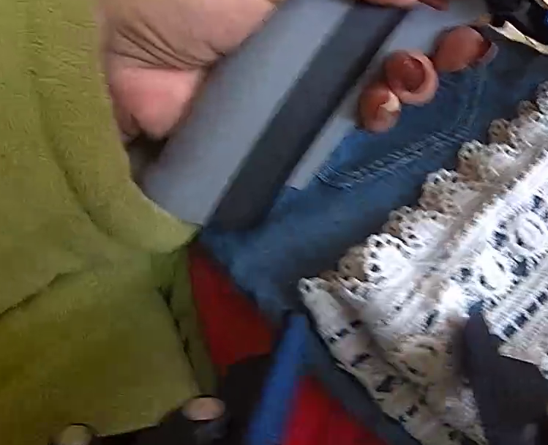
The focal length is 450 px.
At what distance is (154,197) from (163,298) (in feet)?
0.223

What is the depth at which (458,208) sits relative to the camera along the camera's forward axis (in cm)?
12.5

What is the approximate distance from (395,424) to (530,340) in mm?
44

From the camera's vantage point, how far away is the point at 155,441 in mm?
71

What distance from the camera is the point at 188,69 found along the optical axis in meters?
0.121

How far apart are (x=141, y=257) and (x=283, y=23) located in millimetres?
103

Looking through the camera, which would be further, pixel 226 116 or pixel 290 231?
pixel 290 231

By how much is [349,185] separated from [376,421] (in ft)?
0.279

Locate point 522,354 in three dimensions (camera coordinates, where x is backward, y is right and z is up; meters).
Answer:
(-0.105, 0.065, -0.037)

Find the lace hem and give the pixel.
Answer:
(533, 236)

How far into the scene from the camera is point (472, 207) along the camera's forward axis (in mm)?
124

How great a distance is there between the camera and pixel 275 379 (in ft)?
0.300

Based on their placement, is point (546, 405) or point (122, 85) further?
point (122, 85)

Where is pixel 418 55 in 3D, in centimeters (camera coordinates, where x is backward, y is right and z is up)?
(-12.0, 4.1, 4.9)

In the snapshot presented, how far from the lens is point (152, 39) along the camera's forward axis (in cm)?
11.0

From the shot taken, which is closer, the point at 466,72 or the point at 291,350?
the point at 291,350

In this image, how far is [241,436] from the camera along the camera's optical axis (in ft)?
0.246

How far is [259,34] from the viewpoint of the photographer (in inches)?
4.44
